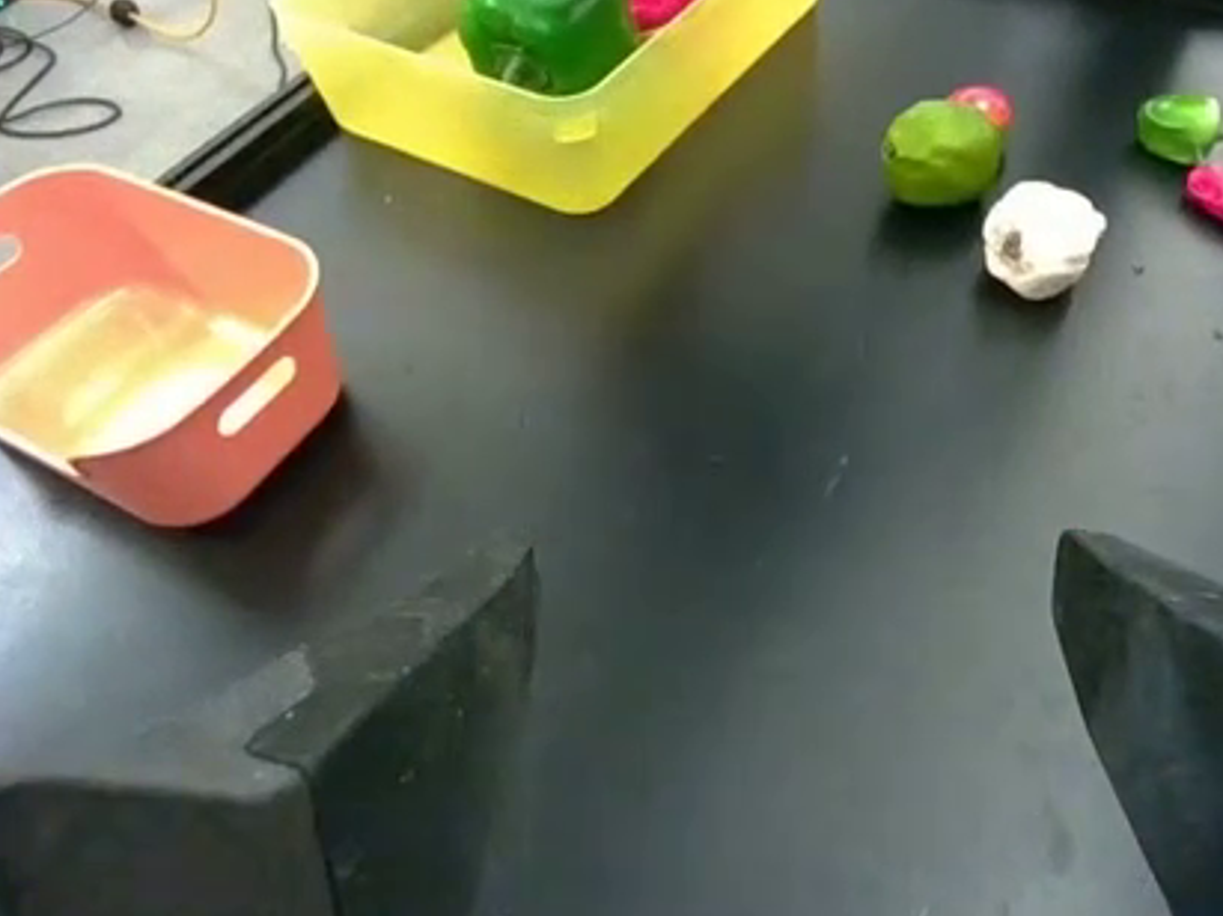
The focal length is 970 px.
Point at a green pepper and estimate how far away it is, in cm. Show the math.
Location: (537, 13)
Opposite edges: (459, 17), (632, 17)
Size in the image = 632 − 459 = 173 px
Actual size ≈ 8.0 cm
Distance from the camera = focal length × actual size ÷ size in the image = 970 × 8.0 ÷ 173 = 44.9 cm
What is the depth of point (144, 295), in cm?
40.0
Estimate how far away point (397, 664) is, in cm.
7.2
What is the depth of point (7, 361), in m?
0.374
